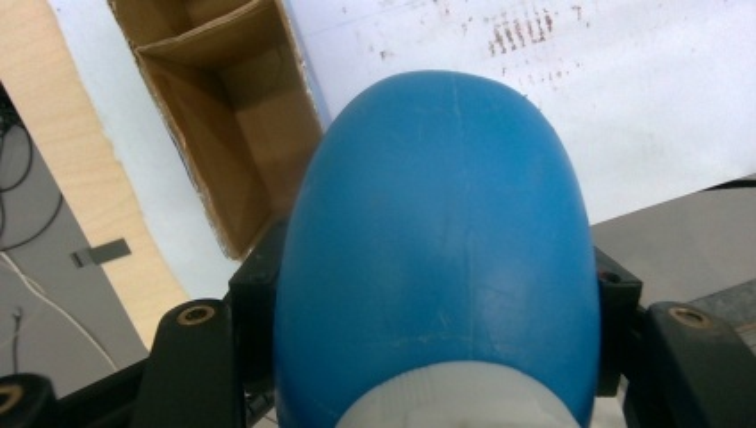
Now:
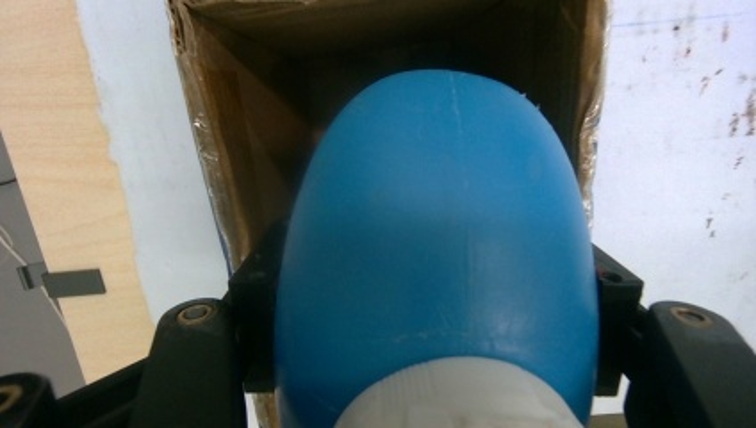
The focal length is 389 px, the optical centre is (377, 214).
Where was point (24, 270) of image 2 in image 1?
[74, 255]
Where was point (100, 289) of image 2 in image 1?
[127, 252]
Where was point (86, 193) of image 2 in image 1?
[105, 188]
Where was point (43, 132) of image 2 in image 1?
[70, 154]
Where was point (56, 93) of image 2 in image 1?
[73, 127]
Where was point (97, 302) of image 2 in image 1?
[126, 261]
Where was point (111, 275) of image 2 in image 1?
[132, 240]
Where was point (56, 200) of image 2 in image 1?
[87, 197]
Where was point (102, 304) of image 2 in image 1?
[130, 261]
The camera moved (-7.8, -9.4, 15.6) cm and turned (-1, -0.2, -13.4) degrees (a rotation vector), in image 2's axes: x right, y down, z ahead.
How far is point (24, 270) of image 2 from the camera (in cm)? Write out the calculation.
In image 1: (74, 255)
Lens distortion: small
Without the rotation = (74, 255) rotated by (1, 0.2, 13.4) degrees = (76, 177)
Disparity in y = 177 - 270 = -93 px
Pixels from centre = 177 - 214 = -37 px
Depth = (focal length × move down - pixels from centre × move ahead) / disparity = (389 × (-9.4) - (-37) × 15.6) / (-93) = (-3656.6 - (-577.2)) / (-93) = -3079.4 / (-93) = 33.1 cm
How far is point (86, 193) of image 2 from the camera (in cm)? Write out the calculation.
In image 1: (105, 188)
Lens distortion: small
Without the rotation = (105, 188) rotated by (1, 0.2, 13.4) degrees = (120, 119)
Disparity in y = 119 - 193 = -74 px
Pixels from centre = 119 - 214 = -95 px
Depth = (focal length × move down - pixels from centre × move ahead) / disparity = (389 × (-9.4) - (-95) × 15.6) / (-74) = (-3656.6 - (-1482)) / (-74) = -2174.6 / (-74) = 29.4 cm
